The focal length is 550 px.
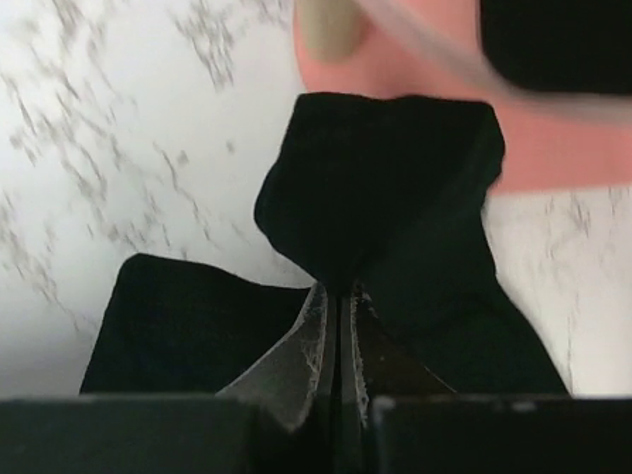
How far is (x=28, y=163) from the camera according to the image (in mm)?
311

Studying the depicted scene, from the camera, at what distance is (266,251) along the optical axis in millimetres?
308

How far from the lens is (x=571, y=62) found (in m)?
0.110

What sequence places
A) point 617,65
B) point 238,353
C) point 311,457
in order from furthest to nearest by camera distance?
point 238,353 → point 617,65 → point 311,457

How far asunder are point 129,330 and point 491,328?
19.3 centimetres

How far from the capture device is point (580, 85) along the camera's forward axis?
0.362 ft

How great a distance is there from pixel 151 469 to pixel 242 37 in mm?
308

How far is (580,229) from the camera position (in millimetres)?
306

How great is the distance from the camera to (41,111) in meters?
0.312

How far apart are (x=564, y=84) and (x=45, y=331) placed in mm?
291

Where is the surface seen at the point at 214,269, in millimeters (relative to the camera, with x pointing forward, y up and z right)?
(306, -18, -55)

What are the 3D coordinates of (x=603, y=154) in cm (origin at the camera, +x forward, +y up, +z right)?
(28.3, 4.4, 15.2)

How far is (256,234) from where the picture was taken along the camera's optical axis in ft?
1.012

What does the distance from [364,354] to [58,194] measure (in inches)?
10.46

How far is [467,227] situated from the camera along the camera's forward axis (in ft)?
0.966

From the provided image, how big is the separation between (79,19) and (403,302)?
9.41 inches

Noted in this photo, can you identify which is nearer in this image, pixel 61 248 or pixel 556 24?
pixel 556 24

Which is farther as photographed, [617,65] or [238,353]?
[238,353]

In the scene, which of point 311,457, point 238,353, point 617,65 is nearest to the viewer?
point 311,457

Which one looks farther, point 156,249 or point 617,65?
point 156,249

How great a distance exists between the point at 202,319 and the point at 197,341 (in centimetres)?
1.2

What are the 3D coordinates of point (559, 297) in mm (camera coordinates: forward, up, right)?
(305, -34, 137)

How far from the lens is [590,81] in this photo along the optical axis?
0.110 m
